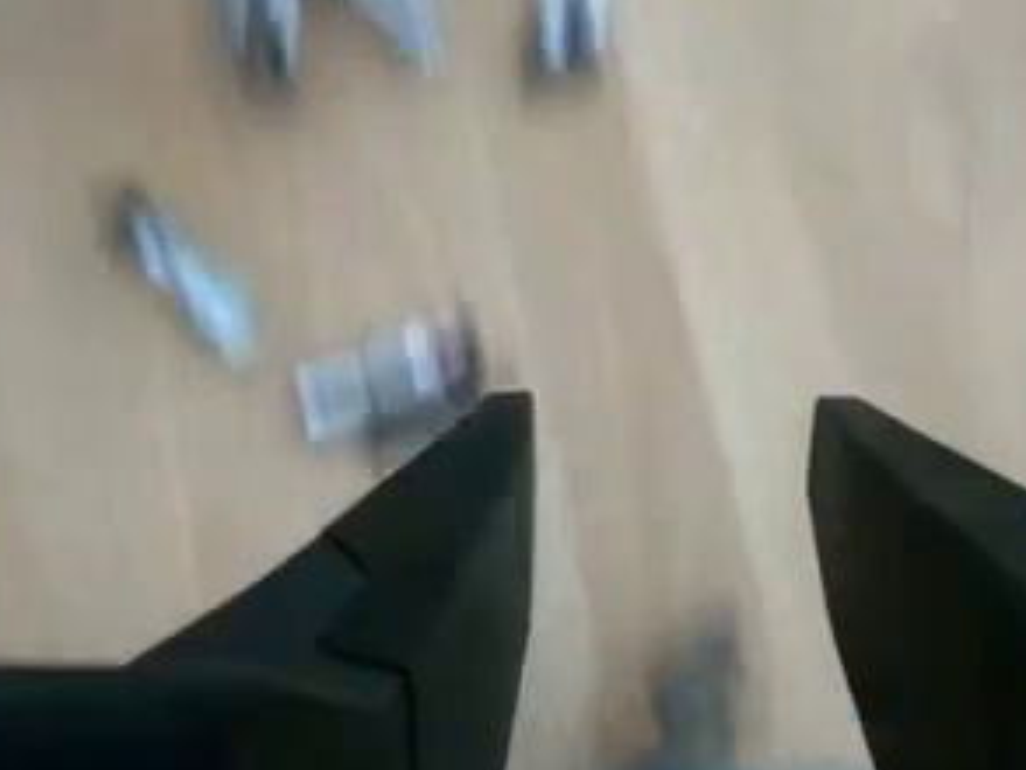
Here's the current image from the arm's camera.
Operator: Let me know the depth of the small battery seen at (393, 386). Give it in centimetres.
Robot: Approx. 28.6 cm.
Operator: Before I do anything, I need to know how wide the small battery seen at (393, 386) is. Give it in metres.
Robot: Approx. 0.026 m.
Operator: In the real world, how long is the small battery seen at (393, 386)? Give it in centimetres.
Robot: Approx. 4.7 cm.
